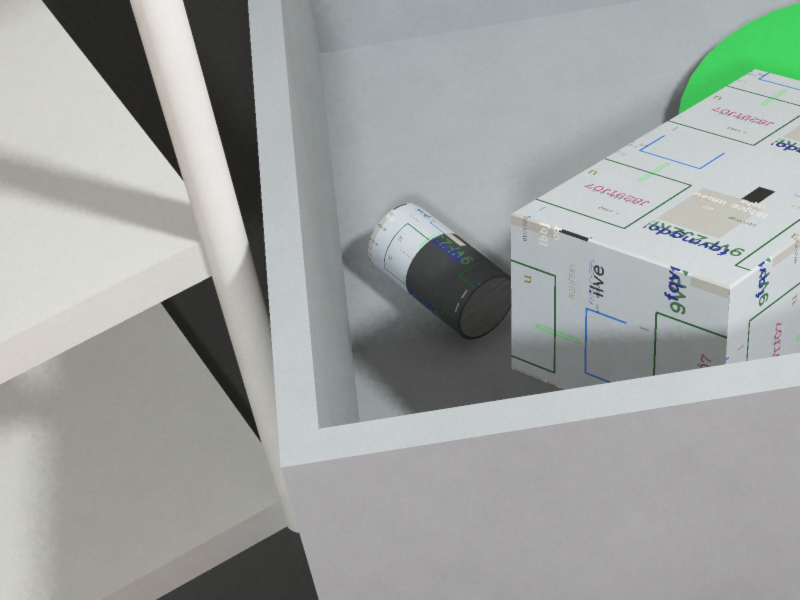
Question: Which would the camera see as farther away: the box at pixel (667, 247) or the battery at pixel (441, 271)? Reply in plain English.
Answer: Looks like the battery.

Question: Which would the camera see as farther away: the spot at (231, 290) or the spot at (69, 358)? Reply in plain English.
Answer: Looks like the spot at (69, 358).

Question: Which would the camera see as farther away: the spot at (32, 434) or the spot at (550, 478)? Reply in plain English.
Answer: Looks like the spot at (32, 434).

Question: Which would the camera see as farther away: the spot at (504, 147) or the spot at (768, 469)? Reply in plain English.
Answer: Looks like the spot at (504, 147).

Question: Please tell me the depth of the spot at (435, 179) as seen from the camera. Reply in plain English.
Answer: 0.887 meters, roughly.

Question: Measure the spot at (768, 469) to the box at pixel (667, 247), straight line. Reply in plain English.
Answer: 0.098 meters or so.

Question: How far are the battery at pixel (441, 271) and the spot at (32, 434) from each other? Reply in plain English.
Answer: Best guess: 0.185 meters.

